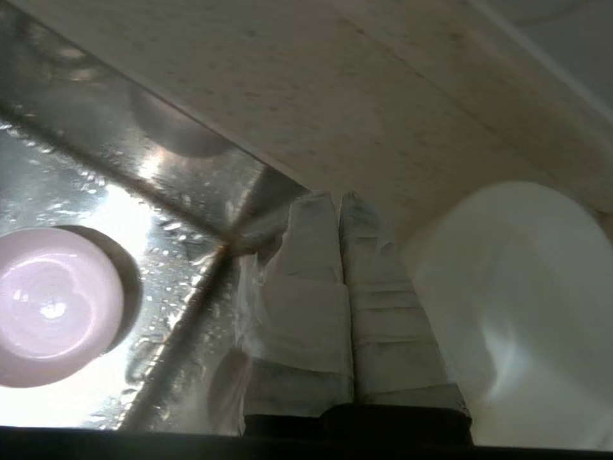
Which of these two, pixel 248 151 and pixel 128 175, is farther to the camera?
pixel 128 175

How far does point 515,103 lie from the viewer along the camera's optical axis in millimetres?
249

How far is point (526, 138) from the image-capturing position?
254mm

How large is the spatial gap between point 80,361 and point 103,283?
6.8 cm

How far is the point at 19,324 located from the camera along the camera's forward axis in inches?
13.28

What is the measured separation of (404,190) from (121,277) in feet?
0.881

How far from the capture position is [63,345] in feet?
1.131

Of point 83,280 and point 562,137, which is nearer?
point 562,137

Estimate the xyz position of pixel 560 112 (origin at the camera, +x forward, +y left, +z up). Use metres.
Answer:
(0.239, -0.146, 0.067)

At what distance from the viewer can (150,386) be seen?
1.200ft

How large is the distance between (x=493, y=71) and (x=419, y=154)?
0.234ft

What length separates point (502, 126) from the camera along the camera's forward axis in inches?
9.99

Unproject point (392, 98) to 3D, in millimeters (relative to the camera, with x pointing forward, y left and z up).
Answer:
(234, -48, 74)

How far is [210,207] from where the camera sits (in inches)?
15.56

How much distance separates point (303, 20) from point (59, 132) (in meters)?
0.262

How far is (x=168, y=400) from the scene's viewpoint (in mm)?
369

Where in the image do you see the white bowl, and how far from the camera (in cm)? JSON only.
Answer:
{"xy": [529, 306], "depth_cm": 22.4}
